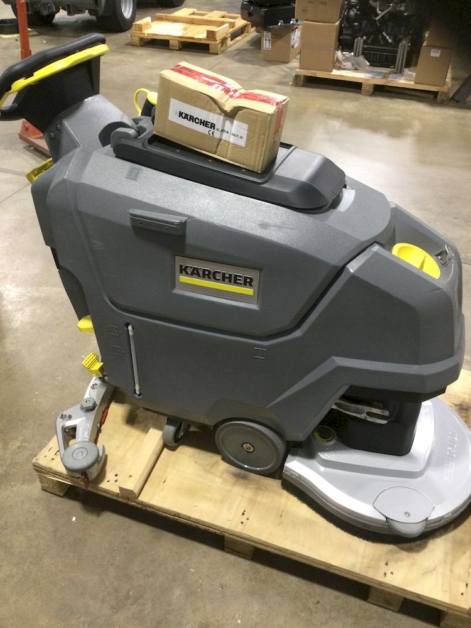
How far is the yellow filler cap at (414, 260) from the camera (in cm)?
123.1
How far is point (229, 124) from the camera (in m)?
1.111
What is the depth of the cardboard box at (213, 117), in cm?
116.0
